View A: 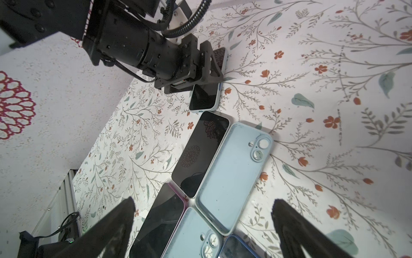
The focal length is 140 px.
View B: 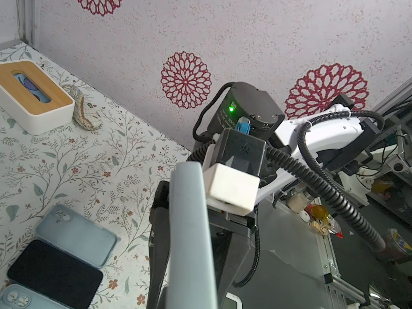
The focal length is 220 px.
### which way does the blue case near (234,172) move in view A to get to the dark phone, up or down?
Up.

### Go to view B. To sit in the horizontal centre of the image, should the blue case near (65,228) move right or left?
Right.

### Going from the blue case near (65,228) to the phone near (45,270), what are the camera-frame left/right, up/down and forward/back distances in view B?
2 mm to the left, 54 mm down, 62 mm back.

